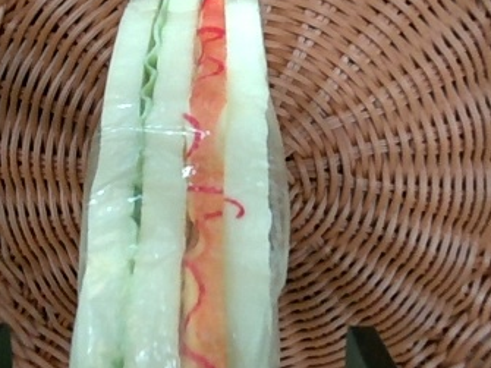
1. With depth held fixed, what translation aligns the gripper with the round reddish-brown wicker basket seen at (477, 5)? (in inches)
Move 4.3 inches to the right and 3.9 inches up to align with the round reddish-brown wicker basket.
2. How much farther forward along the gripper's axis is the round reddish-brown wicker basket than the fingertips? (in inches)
2.7 inches.
